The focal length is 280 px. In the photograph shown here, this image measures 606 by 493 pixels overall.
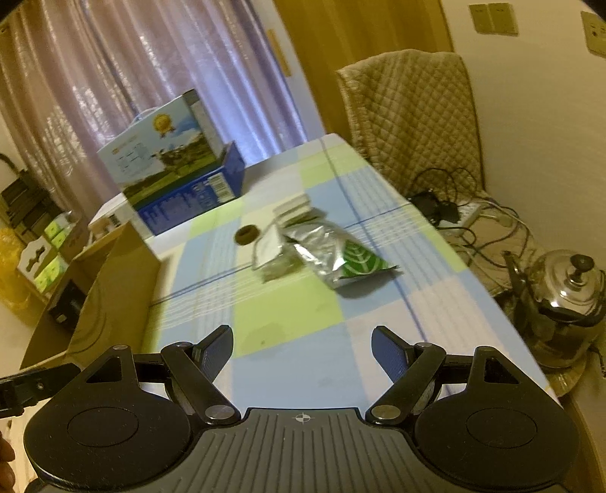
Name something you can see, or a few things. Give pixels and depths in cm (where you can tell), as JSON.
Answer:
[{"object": "quilted chair", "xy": [409, 114], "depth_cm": 70.6}, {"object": "metal kettle", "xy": [564, 303]}]

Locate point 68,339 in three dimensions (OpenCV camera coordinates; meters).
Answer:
(-0.494, 0.164, 0.429)

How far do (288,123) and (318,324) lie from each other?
144.3cm

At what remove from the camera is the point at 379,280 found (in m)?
0.35

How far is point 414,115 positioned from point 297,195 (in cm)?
46.7

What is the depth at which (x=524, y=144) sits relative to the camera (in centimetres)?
56.0

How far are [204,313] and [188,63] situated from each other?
4.900ft

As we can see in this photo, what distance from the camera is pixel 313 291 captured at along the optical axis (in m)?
0.38

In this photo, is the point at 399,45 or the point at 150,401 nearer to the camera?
the point at 150,401

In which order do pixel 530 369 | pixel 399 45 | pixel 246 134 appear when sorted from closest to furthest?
1. pixel 530 369
2. pixel 399 45
3. pixel 246 134

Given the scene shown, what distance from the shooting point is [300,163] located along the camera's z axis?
2.312ft

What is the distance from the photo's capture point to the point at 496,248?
67.5 centimetres

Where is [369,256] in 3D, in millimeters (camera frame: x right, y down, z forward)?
(85, -7, 354)

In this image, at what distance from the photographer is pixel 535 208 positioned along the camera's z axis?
61.5 centimetres

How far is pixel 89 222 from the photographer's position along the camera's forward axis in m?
1.32

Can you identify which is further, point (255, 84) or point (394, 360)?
point (255, 84)

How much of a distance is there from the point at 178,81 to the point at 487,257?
5.505 feet

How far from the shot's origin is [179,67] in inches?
47.21
